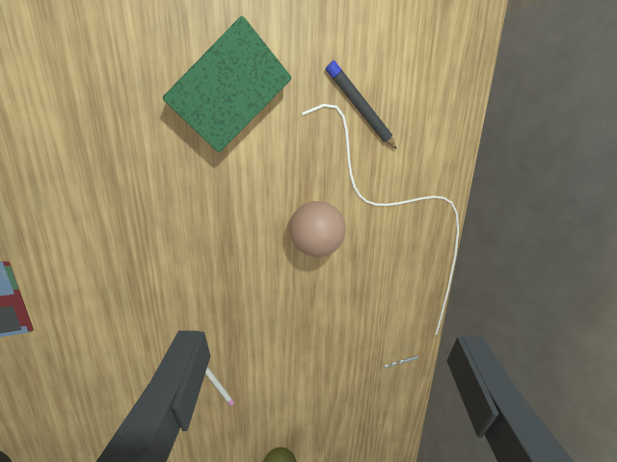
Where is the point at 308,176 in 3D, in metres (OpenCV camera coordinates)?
(-0.001, -0.066, 0.376)

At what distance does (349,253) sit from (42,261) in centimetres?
35.0

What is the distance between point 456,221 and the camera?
464 mm

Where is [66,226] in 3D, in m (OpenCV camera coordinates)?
(-0.249, -0.004, 0.318)

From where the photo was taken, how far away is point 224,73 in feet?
0.935

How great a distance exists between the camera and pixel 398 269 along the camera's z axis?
464 millimetres

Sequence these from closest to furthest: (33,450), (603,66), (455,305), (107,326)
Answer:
(107,326), (33,450), (603,66), (455,305)

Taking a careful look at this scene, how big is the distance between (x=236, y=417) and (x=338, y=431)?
193 millimetres

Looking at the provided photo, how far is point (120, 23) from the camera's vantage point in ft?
0.914

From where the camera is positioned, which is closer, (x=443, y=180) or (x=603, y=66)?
(x=443, y=180)

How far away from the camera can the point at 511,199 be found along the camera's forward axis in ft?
2.231

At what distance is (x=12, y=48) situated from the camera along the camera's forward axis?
263 millimetres

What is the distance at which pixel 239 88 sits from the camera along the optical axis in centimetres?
29.2

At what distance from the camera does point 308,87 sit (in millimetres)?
343

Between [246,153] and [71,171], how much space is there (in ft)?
0.561

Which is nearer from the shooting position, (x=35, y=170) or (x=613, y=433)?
(x=35, y=170)

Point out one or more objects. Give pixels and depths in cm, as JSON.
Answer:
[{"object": "pen", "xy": [219, 387], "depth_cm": 43.0}, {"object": "sponge", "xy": [228, 85], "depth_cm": 28.9}, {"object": "marker", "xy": [360, 102], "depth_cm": 35.2}, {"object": "ball", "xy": [317, 228], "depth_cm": 33.2}]

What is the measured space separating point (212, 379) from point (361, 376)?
9.46 inches
